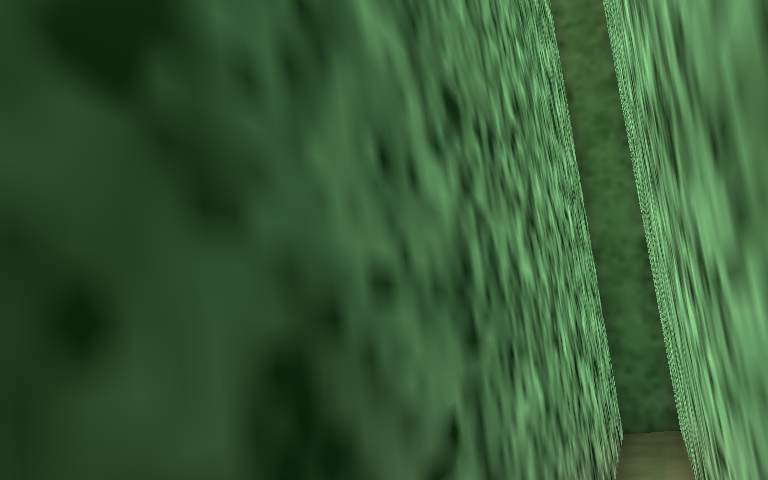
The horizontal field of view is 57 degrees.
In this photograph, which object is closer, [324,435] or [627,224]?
[324,435]

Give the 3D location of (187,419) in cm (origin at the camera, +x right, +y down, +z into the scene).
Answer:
(-4.3, 4.0, 15.5)

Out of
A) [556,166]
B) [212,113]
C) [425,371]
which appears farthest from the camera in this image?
[556,166]

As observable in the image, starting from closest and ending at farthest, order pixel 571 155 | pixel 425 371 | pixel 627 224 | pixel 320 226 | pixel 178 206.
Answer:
1. pixel 178 206
2. pixel 320 226
3. pixel 425 371
4. pixel 571 155
5. pixel 627 224

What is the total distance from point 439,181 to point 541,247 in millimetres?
427

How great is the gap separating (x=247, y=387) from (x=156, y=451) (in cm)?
3.8

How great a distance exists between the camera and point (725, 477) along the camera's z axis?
477 mm

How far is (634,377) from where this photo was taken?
1.712 metres

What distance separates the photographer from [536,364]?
0.626 meters

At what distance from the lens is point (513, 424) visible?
48.7 centimetres

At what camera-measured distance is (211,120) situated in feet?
0.606

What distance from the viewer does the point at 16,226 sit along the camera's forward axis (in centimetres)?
12.0

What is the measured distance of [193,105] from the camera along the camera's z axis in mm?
178

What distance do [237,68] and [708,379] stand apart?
0.403 metres

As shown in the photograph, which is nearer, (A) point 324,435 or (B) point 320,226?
(A) point 324,435

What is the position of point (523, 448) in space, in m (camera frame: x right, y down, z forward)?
(0.101, 0.150, 0.506)

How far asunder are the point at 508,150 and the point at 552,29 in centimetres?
119.4

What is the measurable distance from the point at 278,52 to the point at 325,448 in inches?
5.01

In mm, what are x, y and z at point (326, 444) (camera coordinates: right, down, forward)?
(-18, 63, 215)

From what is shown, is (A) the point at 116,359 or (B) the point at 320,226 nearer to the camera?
(A) the point at 116,359

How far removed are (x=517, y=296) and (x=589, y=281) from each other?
94.3cm

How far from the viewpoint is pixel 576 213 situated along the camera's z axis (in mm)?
1452

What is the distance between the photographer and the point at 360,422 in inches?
9.54
